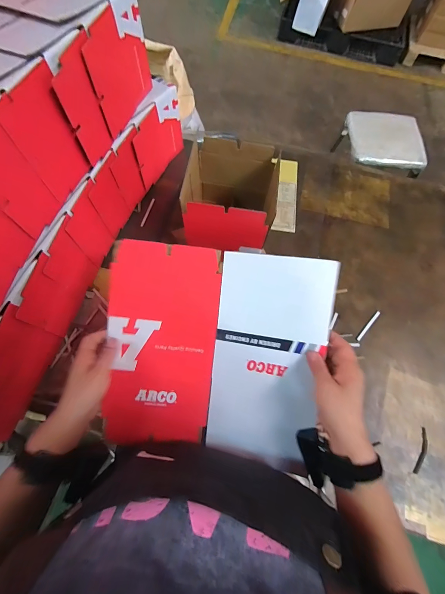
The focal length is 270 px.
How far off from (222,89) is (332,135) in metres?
0.838

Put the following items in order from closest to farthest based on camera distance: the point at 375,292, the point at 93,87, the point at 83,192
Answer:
the point at 93,87, the point at 83,192, the point at 375,292

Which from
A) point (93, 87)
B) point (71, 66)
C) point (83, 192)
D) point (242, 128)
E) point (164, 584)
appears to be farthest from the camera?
point (242, 128)

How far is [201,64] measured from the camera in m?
1.935

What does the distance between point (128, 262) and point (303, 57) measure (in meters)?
2.615

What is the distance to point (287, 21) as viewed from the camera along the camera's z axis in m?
2.026

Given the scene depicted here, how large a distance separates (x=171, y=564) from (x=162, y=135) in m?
0.800

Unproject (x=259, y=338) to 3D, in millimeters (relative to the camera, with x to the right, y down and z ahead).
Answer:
(57, 64, 415)

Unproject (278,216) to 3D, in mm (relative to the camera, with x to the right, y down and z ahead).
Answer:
(155, -223, 738)

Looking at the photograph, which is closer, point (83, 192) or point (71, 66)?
point (71, 66)

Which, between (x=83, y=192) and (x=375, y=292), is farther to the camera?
(x=375, y=292)

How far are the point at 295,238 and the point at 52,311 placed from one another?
0.599 meters

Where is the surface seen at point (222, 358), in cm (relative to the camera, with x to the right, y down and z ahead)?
(0.0, 10.0, 43.2)

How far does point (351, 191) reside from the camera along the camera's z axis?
76.8 cm

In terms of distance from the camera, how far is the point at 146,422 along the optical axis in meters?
0.445

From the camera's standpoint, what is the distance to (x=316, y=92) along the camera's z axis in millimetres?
1964

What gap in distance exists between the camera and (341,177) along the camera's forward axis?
79.0 cm

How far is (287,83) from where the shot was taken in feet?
6.540

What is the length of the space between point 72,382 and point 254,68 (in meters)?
2.536

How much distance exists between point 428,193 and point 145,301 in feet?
2.858

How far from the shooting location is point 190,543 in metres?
0.197

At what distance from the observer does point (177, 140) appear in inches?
30.09
